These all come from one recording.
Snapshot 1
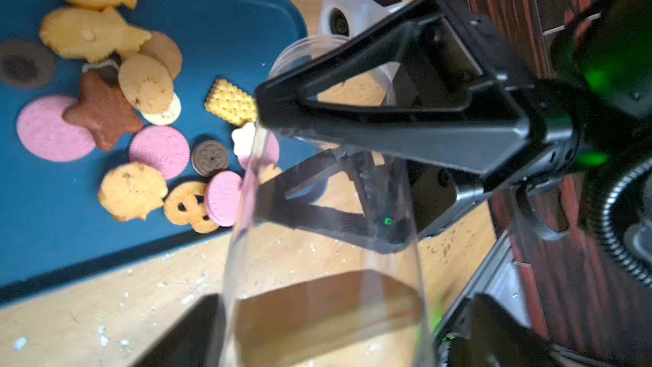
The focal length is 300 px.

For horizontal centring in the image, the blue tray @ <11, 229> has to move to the right.
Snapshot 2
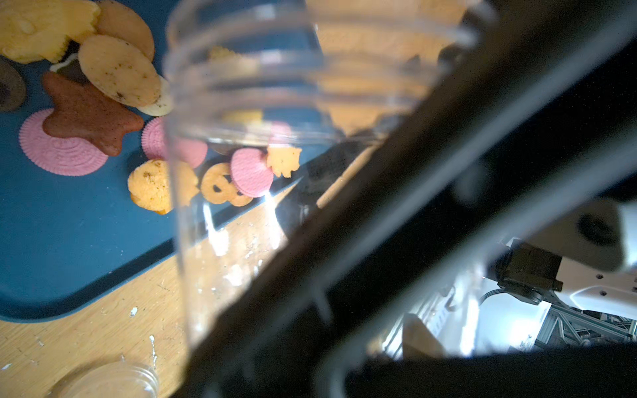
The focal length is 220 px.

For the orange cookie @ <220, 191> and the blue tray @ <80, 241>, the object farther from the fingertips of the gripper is the blue tray.
